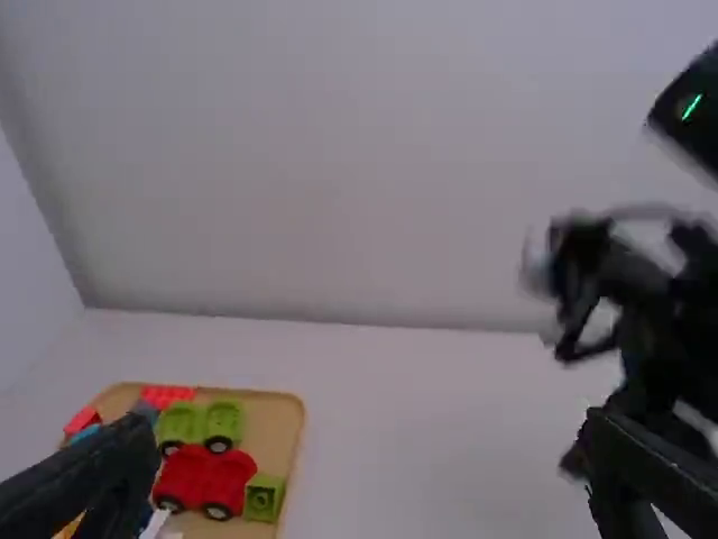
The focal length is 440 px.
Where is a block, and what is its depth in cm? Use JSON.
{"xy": [263, 491], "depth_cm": 42.5}
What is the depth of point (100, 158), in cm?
58.6
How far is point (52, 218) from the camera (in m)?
0.64
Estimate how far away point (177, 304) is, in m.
0.72
